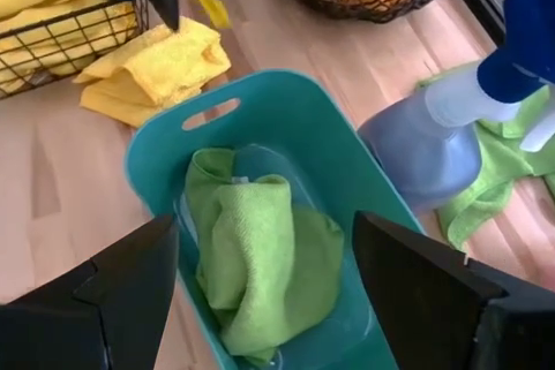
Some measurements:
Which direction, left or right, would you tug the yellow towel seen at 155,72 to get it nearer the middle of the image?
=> right
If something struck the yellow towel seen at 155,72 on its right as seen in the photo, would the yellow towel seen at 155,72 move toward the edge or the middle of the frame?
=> the edge
